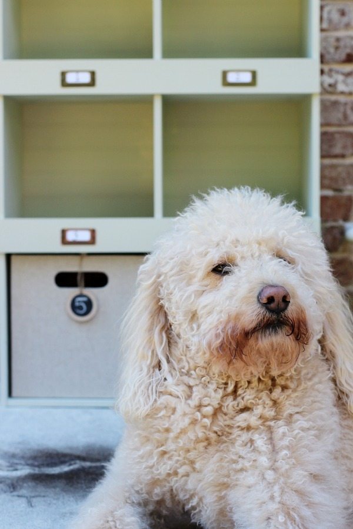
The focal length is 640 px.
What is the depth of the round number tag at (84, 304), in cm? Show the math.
Opposite edges: (82, 290), (82, 322)
Real span: about 9.7 cm
Apparent span = 322 - 290 = 32 px
Distance from the camera = focal length * real span / apparent span = 640 * 9.7 / 32 = 194.0 cm
